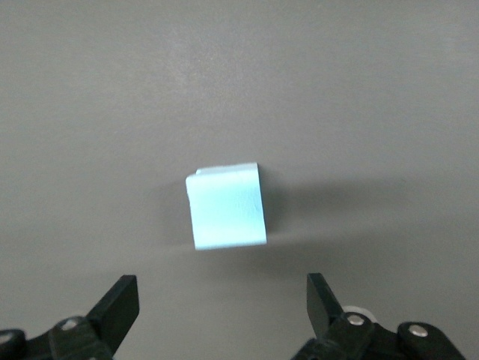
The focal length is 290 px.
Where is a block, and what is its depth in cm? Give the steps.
Position in the image: (223, 193)
Edge pixels: (191, 211), (261, 202)
Apparent span = √((261 − 191)² + (211 − 202)²) = 71 px
True span ≈ 5.4 cm
Depth = focal length × true span / apparent span = 290 × 5.4 / 71 = 22.1 cm
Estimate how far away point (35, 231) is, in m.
0.30
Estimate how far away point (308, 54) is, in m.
0.27
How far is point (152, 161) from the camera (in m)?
0.29
